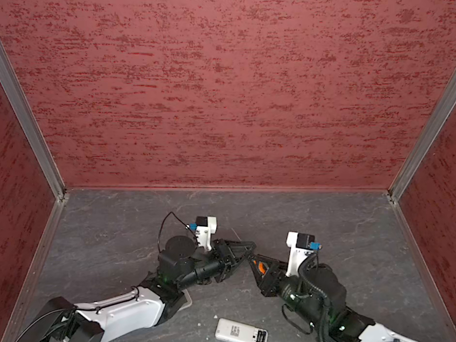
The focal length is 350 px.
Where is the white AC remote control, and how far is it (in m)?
(253, 336), 0.888 m
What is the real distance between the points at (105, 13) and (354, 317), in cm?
85.8
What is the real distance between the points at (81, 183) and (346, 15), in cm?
96.1
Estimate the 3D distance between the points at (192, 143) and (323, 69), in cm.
42.9
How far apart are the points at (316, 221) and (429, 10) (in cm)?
61.7
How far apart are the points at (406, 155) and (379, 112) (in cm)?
22.0
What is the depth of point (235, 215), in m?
1.17
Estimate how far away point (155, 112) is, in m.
1.03
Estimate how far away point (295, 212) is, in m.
1.18
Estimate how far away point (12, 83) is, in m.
0.94
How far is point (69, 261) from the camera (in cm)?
105.3
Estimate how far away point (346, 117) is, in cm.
104.3
